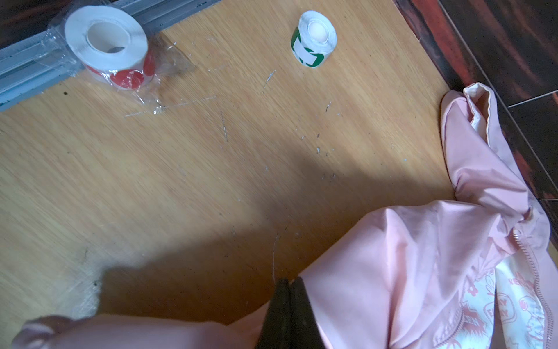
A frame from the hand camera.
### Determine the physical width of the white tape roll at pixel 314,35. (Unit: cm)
5.3 cm

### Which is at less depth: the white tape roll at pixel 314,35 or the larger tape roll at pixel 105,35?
The larger tape roll

